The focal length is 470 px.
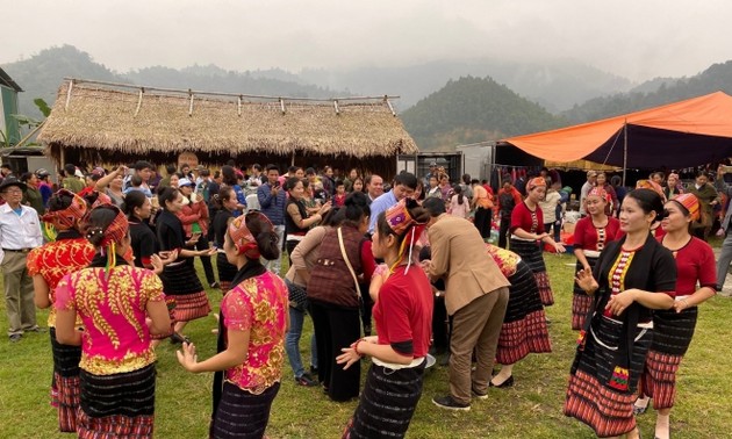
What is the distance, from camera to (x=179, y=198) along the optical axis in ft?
16.0

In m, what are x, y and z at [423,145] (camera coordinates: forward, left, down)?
(53.12, -6.47, -8.31)

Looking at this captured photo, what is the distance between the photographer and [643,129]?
35.8ft

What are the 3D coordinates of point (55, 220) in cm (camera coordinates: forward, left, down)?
(329, 217, 0)

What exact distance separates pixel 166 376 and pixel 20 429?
1.21 m

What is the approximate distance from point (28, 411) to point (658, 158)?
14379 millimetres

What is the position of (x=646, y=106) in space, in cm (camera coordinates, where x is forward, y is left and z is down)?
(4484, -2666, -1076)

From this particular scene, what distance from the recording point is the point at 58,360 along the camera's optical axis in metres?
3.11

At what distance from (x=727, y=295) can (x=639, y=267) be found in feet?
19.5

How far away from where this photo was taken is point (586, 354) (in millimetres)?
3154

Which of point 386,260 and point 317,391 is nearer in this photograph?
point 386,260

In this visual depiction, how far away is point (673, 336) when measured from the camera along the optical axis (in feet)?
11.1

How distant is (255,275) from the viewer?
2.34m

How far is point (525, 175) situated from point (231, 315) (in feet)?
52.3

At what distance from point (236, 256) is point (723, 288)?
8319 millimetres

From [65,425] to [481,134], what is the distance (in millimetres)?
50499

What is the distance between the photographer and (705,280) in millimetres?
3445

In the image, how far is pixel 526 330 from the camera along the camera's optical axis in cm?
449

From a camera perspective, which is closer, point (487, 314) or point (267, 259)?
point (267, 259)

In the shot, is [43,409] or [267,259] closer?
[267,259]

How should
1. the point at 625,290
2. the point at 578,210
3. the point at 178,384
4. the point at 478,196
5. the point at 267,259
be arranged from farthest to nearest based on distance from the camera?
the point at 578,210
the point at 478,196
the point at 178,384
the point at 625,290
the point at 267,259

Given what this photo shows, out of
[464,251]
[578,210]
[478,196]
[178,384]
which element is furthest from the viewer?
[578,210]

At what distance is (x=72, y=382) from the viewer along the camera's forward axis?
3139 mm
